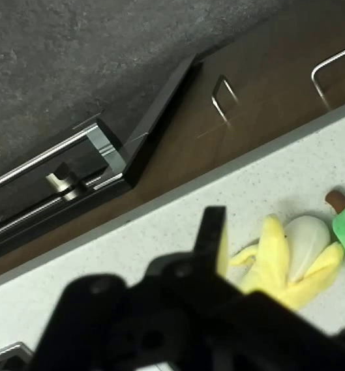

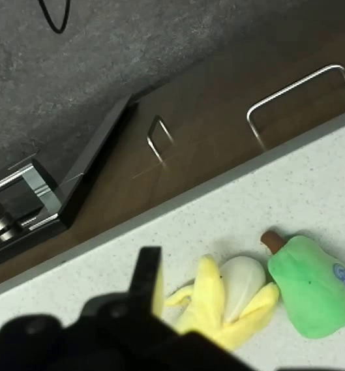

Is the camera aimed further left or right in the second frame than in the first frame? right
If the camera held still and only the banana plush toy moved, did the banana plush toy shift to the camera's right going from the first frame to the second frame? no
